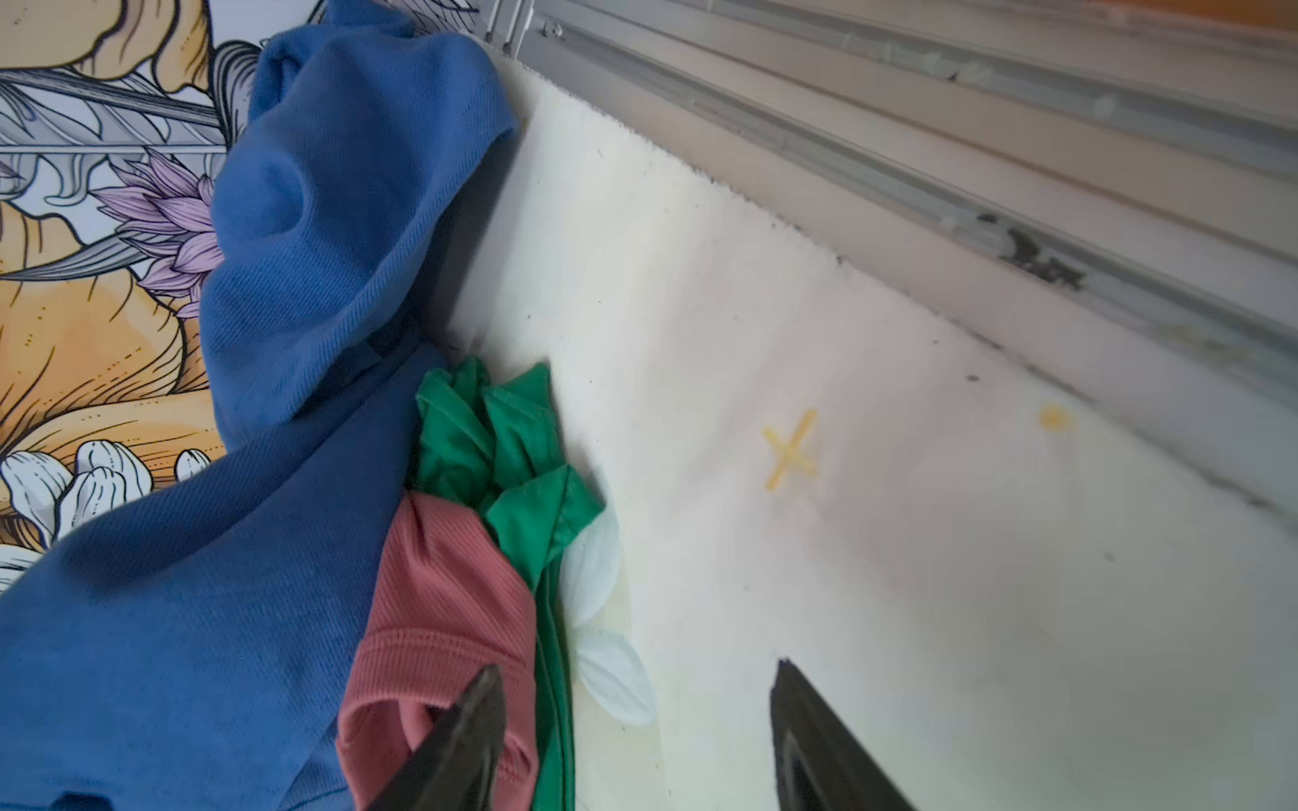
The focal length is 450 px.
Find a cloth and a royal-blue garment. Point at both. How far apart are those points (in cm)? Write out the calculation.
Cloth: pixel (453, 615), depth ≈ 15.9 cm
Royal-blue garment: pixel (182, 626), depth ≈ 13.4 cm
Difference in the image plane ≈ 7.1 cm
Depth difference = 15.9 − 13.4 = 2.5 cm
Total distance = √(difference in the image plane² + depth difference²) = √(7.1² + 2.5²) = 7.5 cm
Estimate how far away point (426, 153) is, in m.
0.215
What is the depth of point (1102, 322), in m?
0.093
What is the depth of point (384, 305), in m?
0.195
